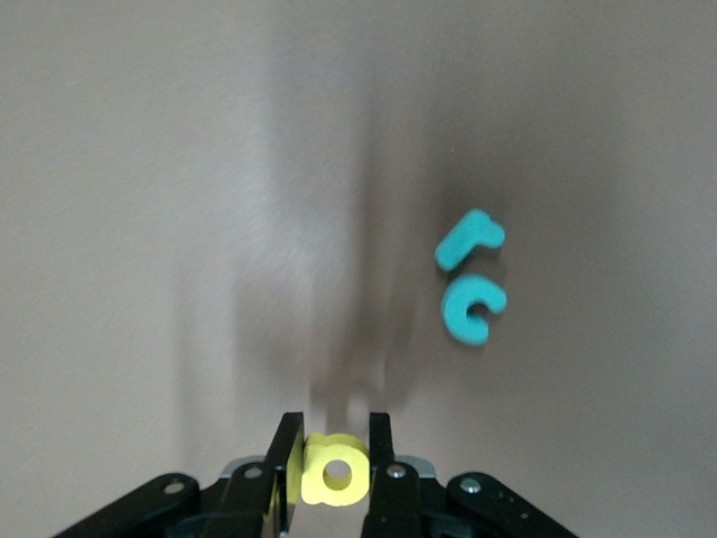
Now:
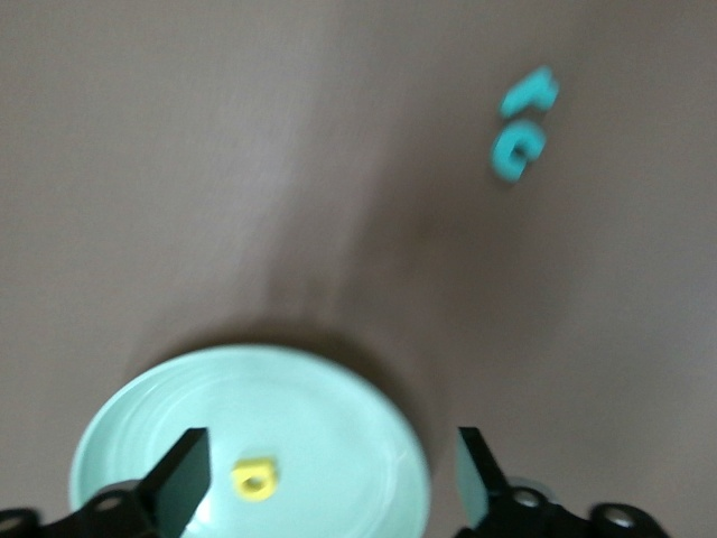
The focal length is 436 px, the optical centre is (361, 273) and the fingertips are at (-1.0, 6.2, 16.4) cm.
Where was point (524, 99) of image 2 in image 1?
[466, 246]
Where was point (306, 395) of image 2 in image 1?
out of view
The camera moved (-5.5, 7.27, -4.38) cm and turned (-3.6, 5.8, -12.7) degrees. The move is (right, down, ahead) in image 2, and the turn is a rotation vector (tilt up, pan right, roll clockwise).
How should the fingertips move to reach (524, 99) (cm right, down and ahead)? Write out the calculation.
In image 1: (466, 246)
Lens distortion: small
With the camera's turn undone = (466, 246) rotated by (3.6, -5.8, 12.7) degrees = (427, 238)
Parallax in y = 238 - 99 = 139 px
Pixels from centre = 238 - 273 = -35 px
Depth = (focal length · move down - pixels from centre · move ahead) / parallax = (436 · 7.27 - (-35) · (-4.38)) / 139 = (3169.72 - 153.3) / 139 = 3016.42 / 139 = 21.7 cm
Right of the camera ≈ 8.2 cm
Down from the camera ≈ -8.8 cm
Offset = (right, down, depth) - fingertips = (8.2, -8.8, 21.7) - (-1.0, 6.2, 16.4) = (9.2, -15.0, 5.3) cm
Between the fingers? no
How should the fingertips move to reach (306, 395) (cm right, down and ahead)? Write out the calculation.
In image 1: out of view, so can't triangulate
Depth ≈ 24.4 cm
Right of the camera = (x - centre x) · depth / focal length = (306 - 361) · 24.4 / 436 = -3.1 cm
Down from the camera = (y - centre y) · depth / focal length = (395 - 273) · 24.4 / 436 = 6.8 cm
Offset = (right, down, depth) - fingertips = (-3.1, 6.8, 24.4) - (-1.0, 6.2, 16.4) = (-2.1, 0.6, 8.0) cm
Between the fingers? no
